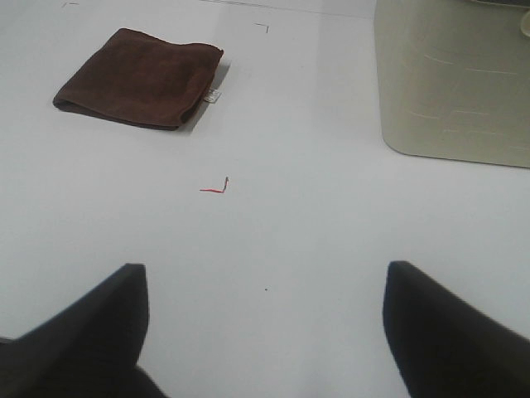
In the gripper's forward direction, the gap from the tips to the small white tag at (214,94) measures 44.2 cm.
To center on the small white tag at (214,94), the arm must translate left.
